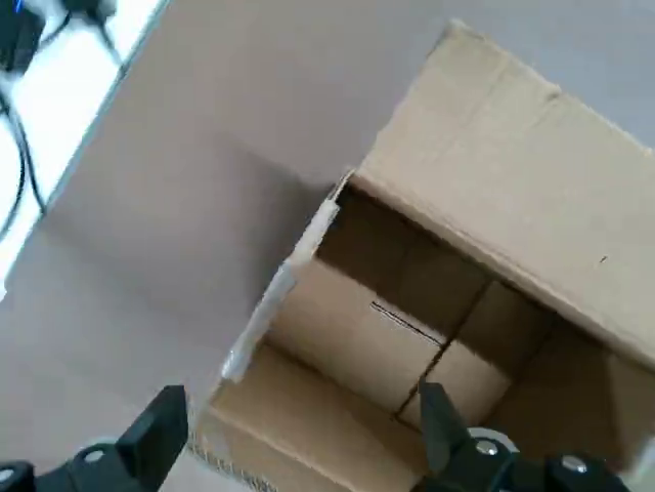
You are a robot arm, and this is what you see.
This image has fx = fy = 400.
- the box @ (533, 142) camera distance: 262 millimeters
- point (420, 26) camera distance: 479 millimeters
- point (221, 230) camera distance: 507 millimeters
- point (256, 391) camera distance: 403 millimeters
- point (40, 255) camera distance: 511 millimeters
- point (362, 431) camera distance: 452 millimeters
